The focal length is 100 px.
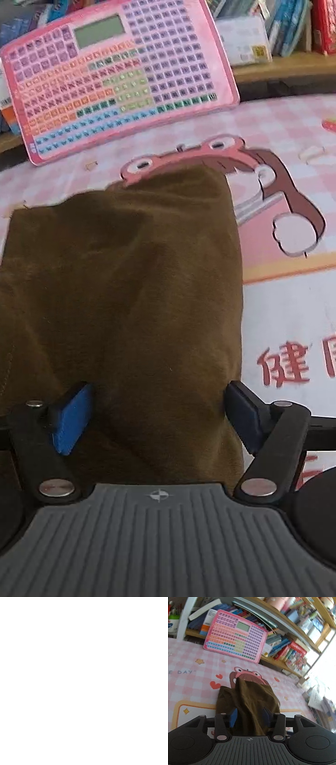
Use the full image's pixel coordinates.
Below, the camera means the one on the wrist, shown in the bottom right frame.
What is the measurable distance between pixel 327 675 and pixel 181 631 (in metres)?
1.97

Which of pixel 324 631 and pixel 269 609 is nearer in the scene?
pixel 269 609

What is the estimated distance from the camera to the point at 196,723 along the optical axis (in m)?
0.07

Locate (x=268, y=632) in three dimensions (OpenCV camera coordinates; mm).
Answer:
(105, -304, 545)

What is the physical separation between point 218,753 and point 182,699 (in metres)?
0.20

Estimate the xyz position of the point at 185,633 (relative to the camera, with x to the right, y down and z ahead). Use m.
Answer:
(-0.336, -0.248, 0.363)

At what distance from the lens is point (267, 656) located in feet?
2.00

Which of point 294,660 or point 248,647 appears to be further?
point 294,660

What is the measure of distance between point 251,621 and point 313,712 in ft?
2.07

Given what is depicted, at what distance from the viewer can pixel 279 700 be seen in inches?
15.30

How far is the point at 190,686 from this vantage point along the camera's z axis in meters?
0.22

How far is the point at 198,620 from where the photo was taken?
1.268ft

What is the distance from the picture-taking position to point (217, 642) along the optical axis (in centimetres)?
40.8

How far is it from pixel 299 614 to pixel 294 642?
0.23 metres

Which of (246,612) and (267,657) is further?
(267,657)

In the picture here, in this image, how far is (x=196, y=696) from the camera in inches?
8.32

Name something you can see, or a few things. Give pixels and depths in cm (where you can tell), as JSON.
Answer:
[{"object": "brown garment", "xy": [250, 699]}, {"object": "pink keyboard toy", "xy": [236, 636], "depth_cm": 44.1}]

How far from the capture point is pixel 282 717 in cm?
8.9
